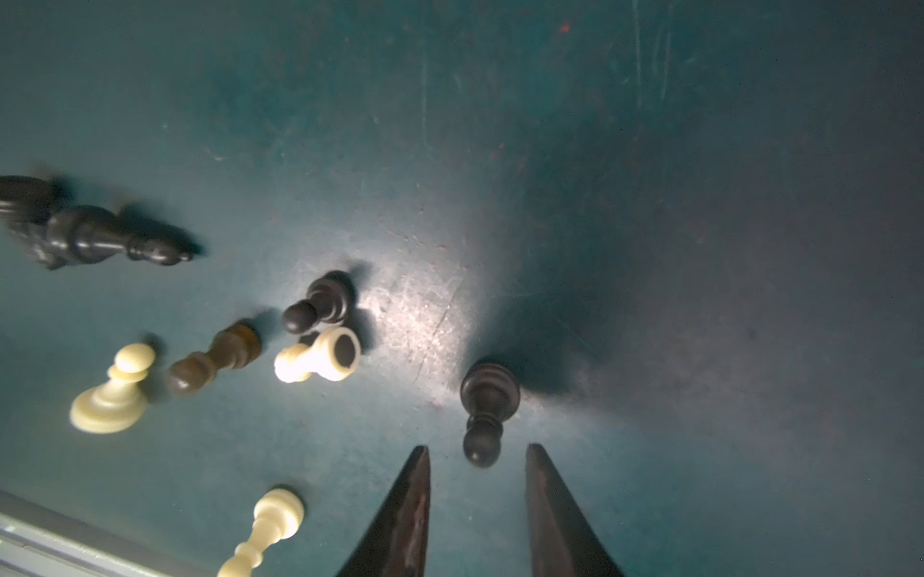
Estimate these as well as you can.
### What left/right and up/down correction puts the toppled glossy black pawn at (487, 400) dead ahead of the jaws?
right 0.006 metres; up 0.010 metres

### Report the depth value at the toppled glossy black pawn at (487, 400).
0.105 metres

